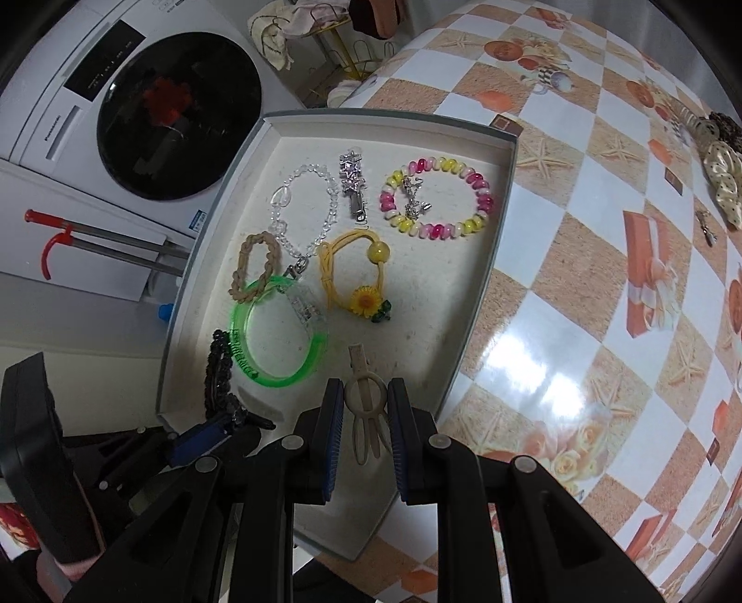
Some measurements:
Operator: If the fingers spread to 0.03 m, is the sunflower narrow enough for them? Format: JSON
Robot: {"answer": true}
Operator: Where the sunflower located at (367, 300) currently is, that's where the tray located at (434, 281) should go; what's the move in the camera's left/right, up/down and forward/back directions? (Unit: m) Use signs: + is left and down and forward. Format: JSON
Robot: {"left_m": 0.041, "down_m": 0.012, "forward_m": 0.002}
